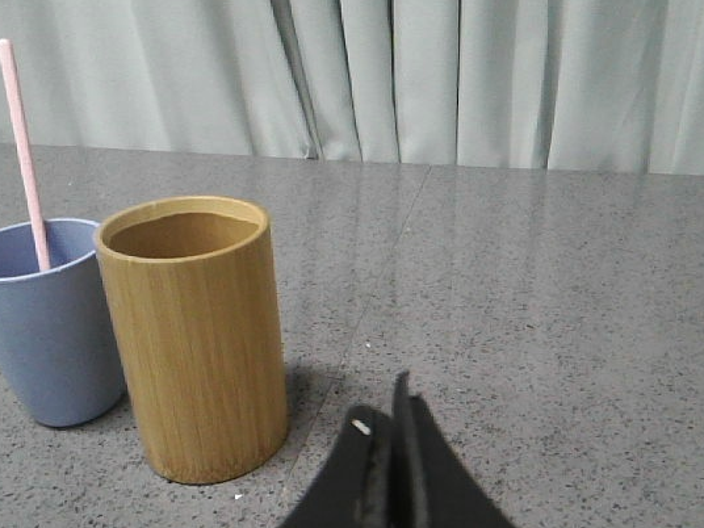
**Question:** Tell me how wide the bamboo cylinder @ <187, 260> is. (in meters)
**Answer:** 0.077

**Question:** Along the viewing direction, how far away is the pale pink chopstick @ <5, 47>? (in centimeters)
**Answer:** 37.7

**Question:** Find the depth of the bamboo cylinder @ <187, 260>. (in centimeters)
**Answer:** 28.1

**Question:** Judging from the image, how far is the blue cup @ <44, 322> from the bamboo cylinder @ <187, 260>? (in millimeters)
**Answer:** 111

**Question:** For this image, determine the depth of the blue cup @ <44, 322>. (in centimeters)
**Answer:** 33.8

